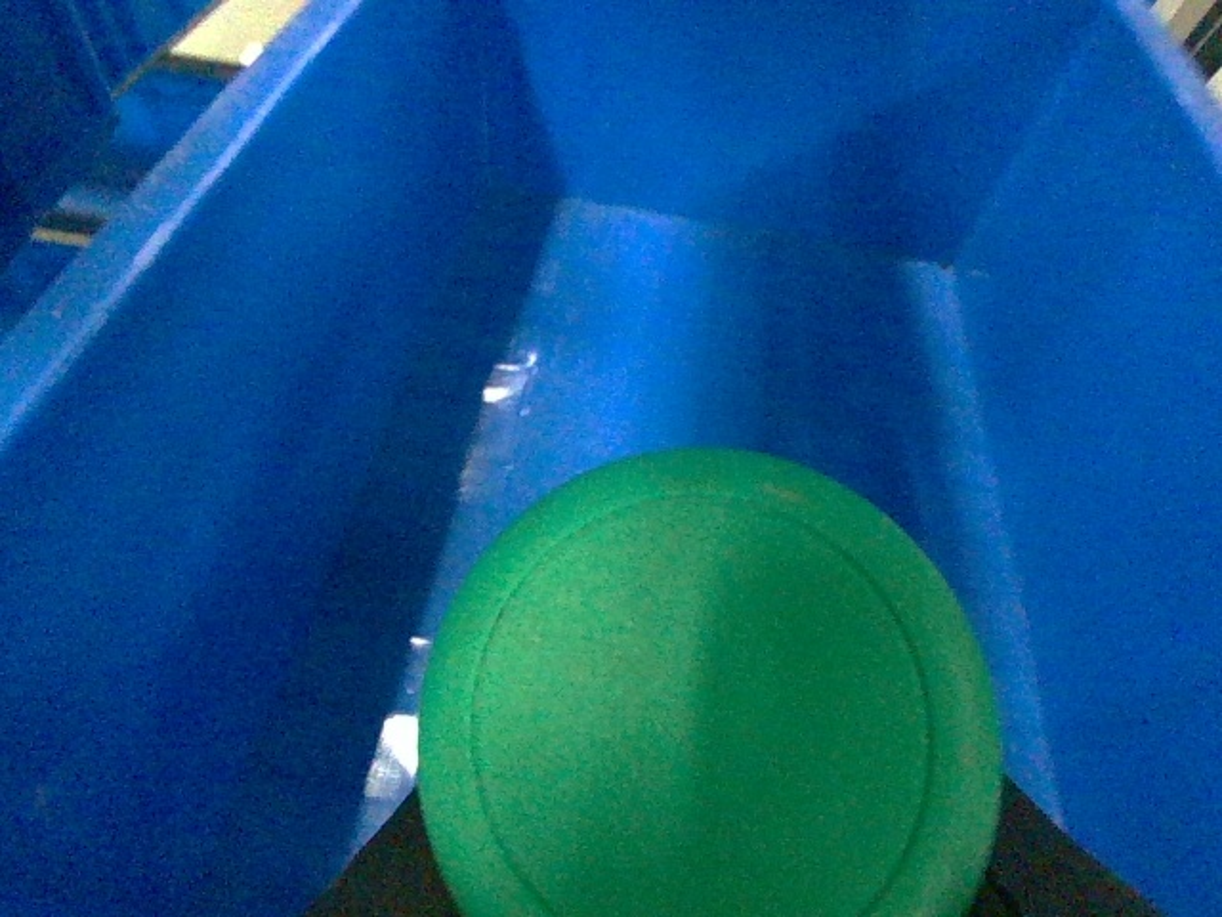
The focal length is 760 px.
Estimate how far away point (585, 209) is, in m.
0.49
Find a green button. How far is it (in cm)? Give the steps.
Pixel: (713, 692)
Endpoints: (424, 682), (991, 682)
Apparent size = 991 - 424 = 567 px
Real size: about 4.9 cm
Depth = focal length * real size / apparent size = 760 * 4.9 / 567 = 6.6 cm
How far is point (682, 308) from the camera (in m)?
0.45
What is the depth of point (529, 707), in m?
0.06
